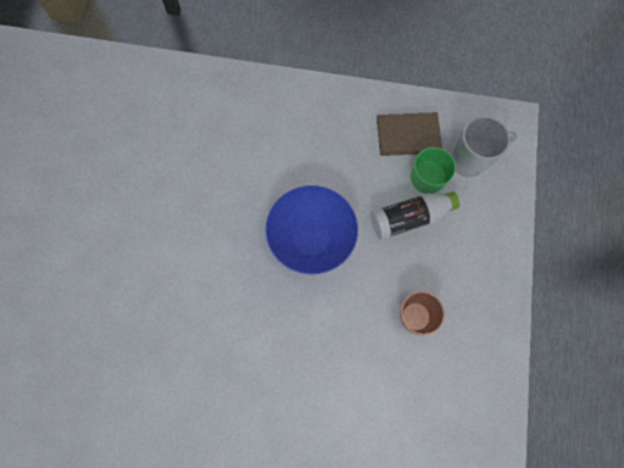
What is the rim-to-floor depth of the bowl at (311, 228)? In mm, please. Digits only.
52

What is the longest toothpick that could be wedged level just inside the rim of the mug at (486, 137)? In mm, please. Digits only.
68

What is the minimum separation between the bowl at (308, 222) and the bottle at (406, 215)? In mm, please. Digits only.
33

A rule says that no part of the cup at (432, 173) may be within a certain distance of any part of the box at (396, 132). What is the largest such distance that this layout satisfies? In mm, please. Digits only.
12

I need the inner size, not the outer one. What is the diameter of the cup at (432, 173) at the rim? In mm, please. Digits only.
64

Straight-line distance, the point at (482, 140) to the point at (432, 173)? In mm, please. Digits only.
100

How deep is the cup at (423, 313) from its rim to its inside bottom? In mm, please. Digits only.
48

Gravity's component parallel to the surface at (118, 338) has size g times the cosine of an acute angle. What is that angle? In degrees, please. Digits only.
90

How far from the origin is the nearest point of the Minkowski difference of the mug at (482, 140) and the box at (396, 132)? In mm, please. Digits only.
17

